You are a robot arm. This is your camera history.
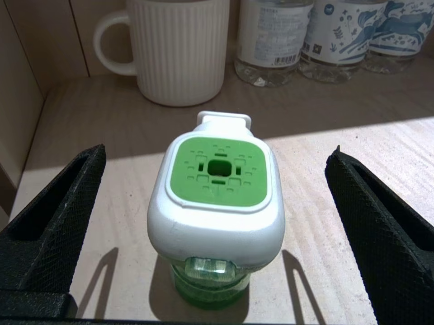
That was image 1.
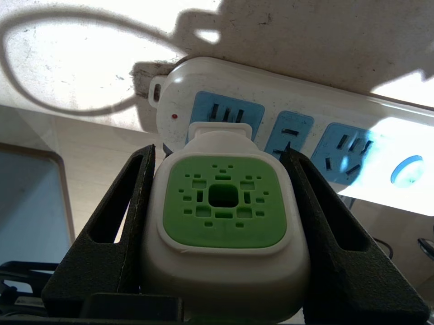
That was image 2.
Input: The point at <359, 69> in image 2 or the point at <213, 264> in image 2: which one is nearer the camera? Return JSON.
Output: {"result": "point at <213, 264> in image 2"}
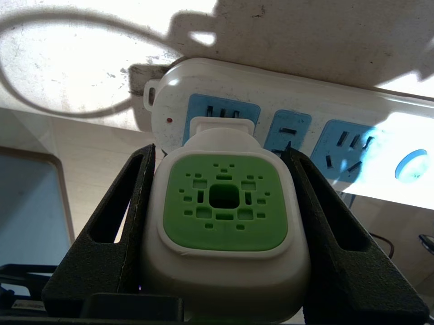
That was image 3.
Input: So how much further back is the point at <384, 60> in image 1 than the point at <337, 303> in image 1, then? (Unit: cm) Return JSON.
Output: {"result_cm": 18.6}
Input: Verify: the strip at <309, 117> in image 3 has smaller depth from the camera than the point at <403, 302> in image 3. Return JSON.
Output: {"result": false}
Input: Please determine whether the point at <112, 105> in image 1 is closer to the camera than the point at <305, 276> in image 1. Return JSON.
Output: {"result": false}
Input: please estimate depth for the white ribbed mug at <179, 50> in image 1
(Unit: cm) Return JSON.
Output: {"result_cm": 25.2}
